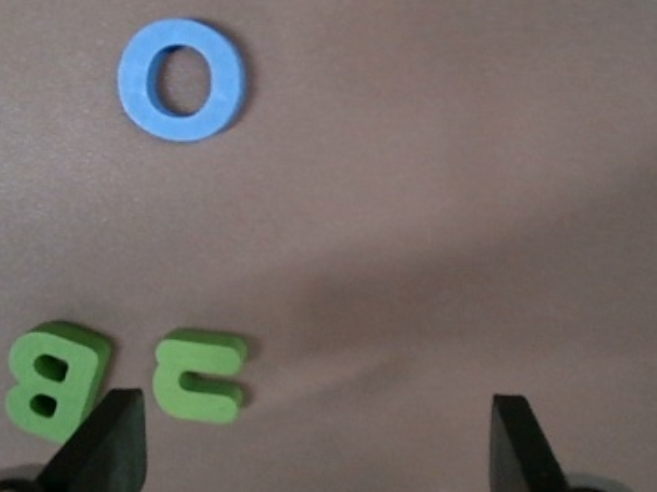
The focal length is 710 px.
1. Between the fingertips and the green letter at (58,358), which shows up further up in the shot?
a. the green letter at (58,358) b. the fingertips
a. the green letter at (58,358)
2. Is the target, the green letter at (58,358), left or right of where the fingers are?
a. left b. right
a. left
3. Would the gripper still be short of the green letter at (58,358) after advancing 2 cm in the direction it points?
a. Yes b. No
a. Yes
